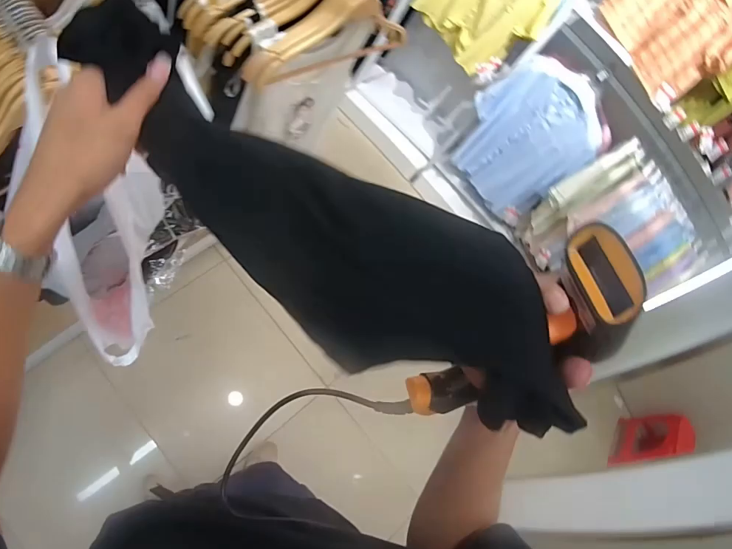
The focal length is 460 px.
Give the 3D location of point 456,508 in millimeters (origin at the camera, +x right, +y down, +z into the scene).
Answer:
(93, 212, 377)

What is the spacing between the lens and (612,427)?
6.170ft

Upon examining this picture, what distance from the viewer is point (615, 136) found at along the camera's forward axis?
143.5cm

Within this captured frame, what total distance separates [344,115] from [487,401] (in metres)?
1.892

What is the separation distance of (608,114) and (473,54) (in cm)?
53.8

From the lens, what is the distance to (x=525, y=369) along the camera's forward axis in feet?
0.794

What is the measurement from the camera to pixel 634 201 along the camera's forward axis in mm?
1368

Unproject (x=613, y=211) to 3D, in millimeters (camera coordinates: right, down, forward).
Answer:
(890, -226, 1428)

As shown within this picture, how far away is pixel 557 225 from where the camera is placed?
1587mm

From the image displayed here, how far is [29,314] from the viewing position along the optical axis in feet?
0.850

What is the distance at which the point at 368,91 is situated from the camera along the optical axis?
1.900m

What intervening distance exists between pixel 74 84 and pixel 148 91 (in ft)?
0.169

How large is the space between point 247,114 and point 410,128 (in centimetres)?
123.1

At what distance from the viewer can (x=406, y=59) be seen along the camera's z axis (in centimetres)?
193.7

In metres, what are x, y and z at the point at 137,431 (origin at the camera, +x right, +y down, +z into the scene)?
(-0.674, 0.476, 1.180)

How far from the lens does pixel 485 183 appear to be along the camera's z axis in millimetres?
1784
